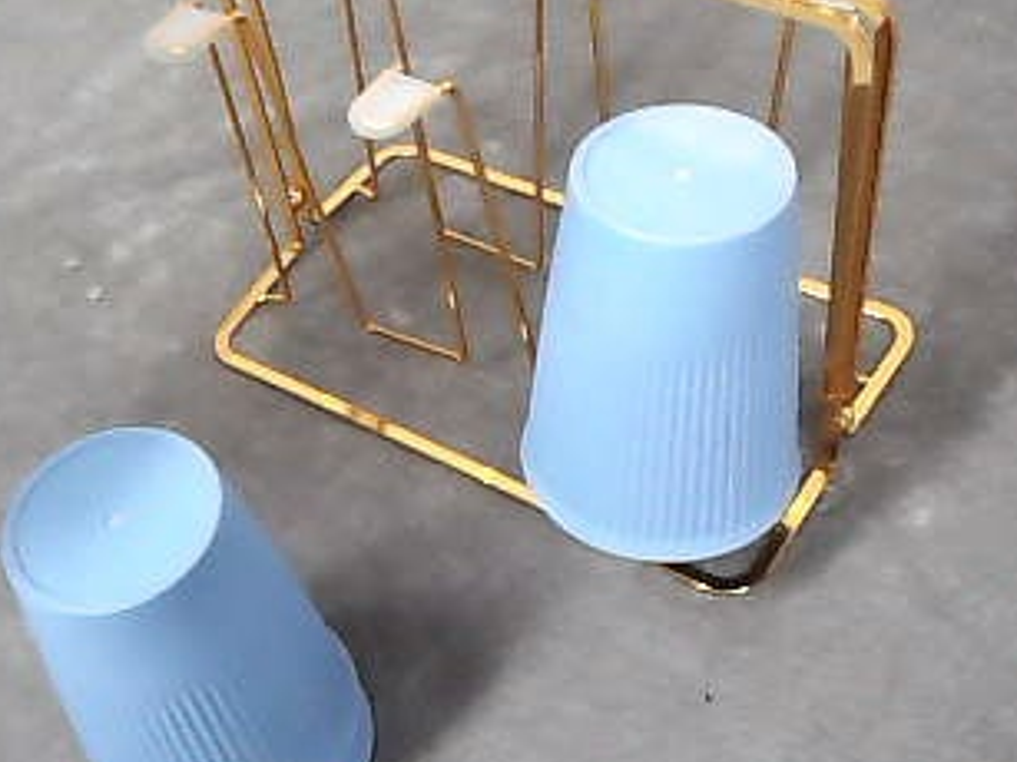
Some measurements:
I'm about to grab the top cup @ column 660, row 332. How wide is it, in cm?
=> Approximately 6.8 centimetres.
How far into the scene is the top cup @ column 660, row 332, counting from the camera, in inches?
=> Approximately 14.8 inches.
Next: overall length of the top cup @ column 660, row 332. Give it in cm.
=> Approximately 12.7 centimetres.
